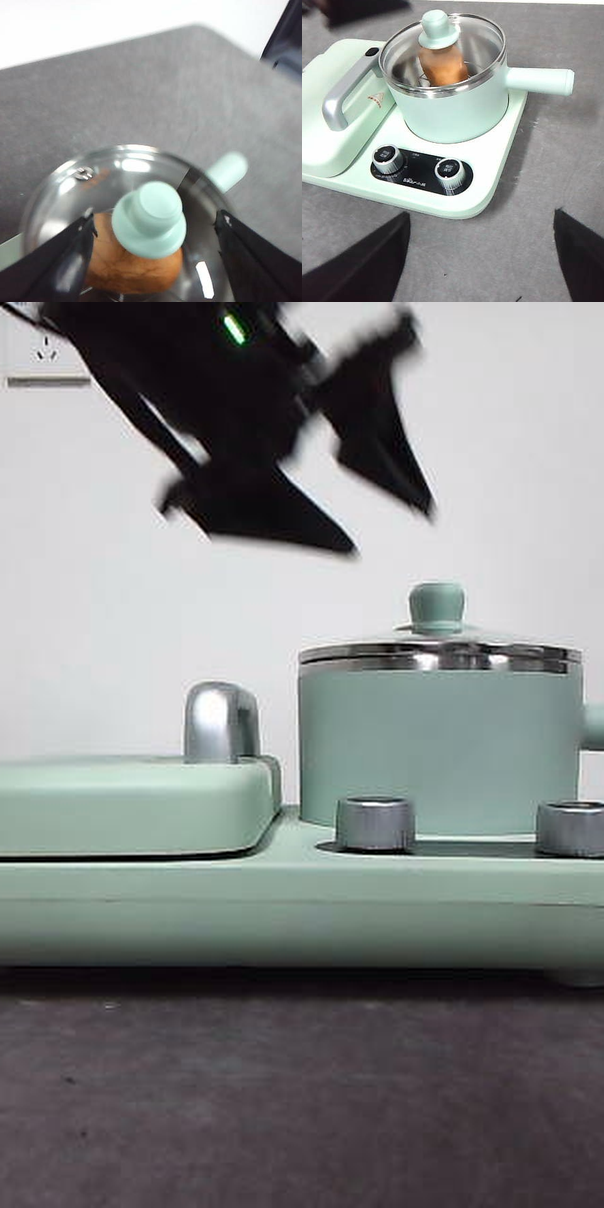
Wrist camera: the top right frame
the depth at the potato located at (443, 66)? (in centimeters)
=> The potato located at (443, 66) sits about 37.7 cm away.
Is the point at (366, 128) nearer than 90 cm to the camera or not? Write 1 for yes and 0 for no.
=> 1
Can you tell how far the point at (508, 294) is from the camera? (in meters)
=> It's 0.324 m away.
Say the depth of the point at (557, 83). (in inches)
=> That's 13.7 in.
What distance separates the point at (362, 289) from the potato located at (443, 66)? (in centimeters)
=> Somewhere around 32.3 cm.
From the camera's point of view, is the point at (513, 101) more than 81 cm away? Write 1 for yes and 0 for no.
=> 0
